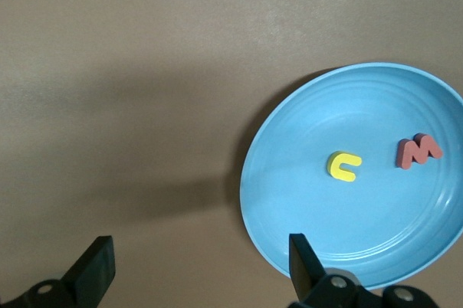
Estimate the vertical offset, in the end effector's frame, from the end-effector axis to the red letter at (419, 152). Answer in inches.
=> 1.3 in up
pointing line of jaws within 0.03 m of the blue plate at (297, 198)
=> no
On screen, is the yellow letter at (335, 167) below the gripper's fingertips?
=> no
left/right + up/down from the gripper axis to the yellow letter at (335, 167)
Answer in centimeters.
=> 10.5 cm right, 2.0 cm up
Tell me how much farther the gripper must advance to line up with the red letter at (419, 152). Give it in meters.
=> 0.082 m
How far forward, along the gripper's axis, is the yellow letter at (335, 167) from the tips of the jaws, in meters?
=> 0.081 m
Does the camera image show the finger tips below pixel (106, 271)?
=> no
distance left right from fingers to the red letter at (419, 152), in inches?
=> 6.9 in right
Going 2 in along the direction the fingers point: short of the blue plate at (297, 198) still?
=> yes
